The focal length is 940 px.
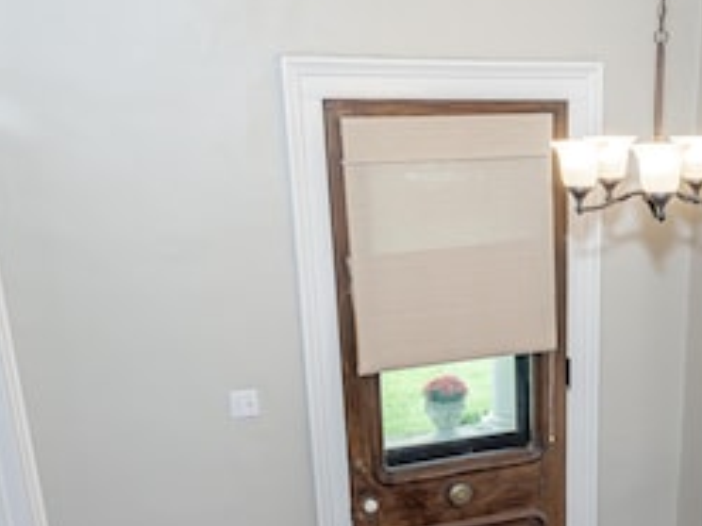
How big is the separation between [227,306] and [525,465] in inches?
53.0

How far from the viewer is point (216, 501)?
3.54 metres

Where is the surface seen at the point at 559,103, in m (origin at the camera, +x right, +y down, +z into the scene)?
(0.78, -0.59, 3.51)

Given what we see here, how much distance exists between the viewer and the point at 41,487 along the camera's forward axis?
3.37m

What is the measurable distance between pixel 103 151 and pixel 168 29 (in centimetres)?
43

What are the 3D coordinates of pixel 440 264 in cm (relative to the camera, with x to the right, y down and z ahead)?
(34, 1, 350)

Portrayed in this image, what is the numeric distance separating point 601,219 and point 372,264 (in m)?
0.92

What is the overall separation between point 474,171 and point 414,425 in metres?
1.03

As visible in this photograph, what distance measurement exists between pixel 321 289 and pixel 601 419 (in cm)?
130

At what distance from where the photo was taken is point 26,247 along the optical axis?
3274mm

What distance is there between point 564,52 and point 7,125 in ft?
6.01

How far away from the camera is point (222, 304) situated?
342cm

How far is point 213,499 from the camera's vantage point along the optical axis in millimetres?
3533

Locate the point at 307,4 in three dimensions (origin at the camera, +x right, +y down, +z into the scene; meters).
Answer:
(-0.11, -0.83, 3.30)

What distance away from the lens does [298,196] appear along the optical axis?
3.38 metres

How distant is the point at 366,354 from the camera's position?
349 centimetres

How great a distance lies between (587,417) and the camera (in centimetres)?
375

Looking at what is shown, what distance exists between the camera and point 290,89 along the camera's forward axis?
3311 mm
